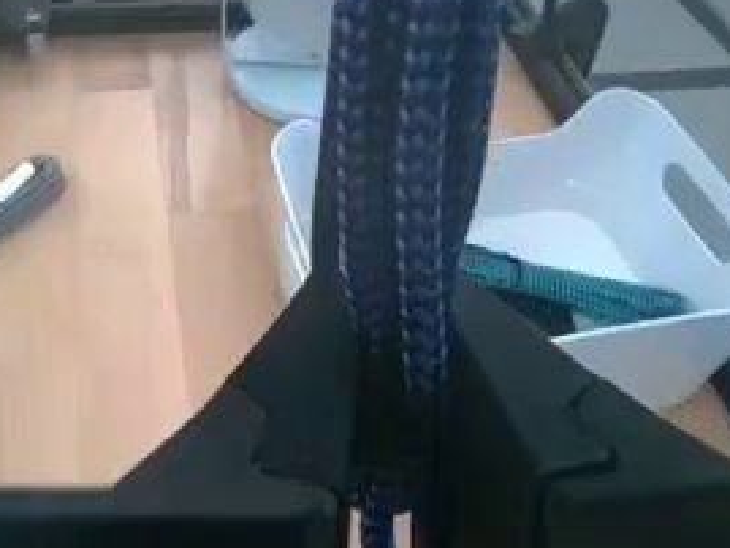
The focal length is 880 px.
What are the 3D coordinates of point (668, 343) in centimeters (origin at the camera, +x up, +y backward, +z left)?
(-2.5, -35.3, -11.5)

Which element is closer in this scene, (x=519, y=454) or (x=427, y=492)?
(x=519, y=454)

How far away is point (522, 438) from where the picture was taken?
7.1cm

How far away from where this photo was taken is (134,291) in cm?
41.4

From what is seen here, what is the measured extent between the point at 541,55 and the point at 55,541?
55.9cm

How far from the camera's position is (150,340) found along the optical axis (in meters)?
0.40

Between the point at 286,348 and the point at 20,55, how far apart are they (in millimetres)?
505

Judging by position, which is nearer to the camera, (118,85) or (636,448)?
(636,448)

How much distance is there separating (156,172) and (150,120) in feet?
0.15

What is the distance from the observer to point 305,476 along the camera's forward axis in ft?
0.21

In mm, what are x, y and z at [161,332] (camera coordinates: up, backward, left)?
(-26, -402, 94)

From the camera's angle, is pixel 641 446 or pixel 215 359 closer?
pixel 641 446

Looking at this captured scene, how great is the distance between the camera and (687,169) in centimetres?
41.9

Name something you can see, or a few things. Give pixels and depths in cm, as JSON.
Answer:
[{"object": "braid", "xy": [405, 288], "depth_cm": 9.0}, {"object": "white bin", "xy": [614, 245], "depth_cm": 47.9}]

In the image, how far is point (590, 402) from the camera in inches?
2.97

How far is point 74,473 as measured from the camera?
0.35 meters

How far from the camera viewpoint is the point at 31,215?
435mm
